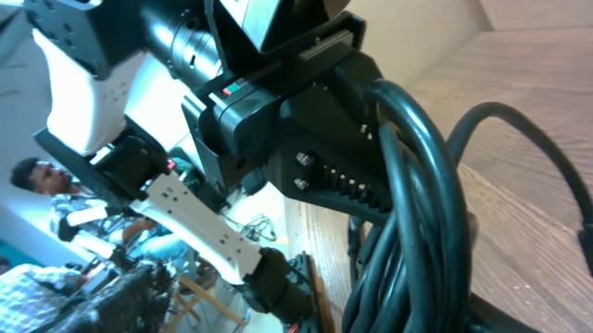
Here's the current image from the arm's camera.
Please give distance of the point at [61, 26] from the point at [106, 153]. I need it in metres.
0.208
Where along the depth axis is the point at [159, 220], counting from the camera in metres?
0.393
Which is nearer to us in this shot, the point at [503, 265] or the point at [517, 191]?
point at [503, 265]
What's the depth of the point at [551, 311] in this frame in metres?
0.317
